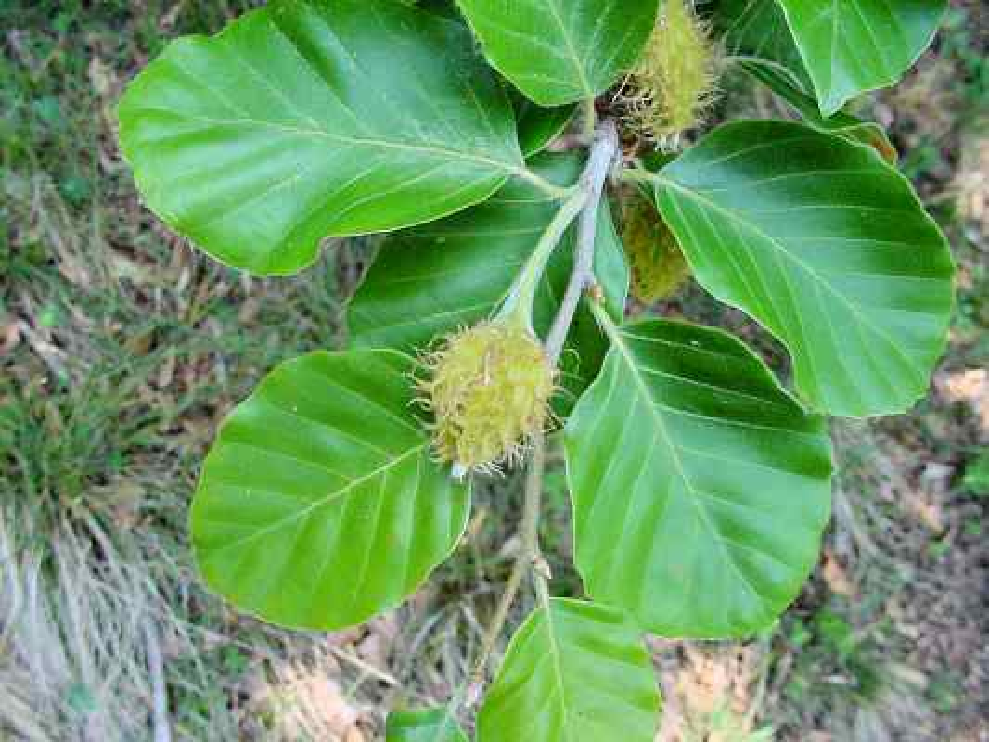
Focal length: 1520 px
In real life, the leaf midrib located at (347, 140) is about 6.4cm long.
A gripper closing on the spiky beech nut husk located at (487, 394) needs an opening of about 1.9cm.
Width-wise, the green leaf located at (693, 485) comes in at 4.5cm.
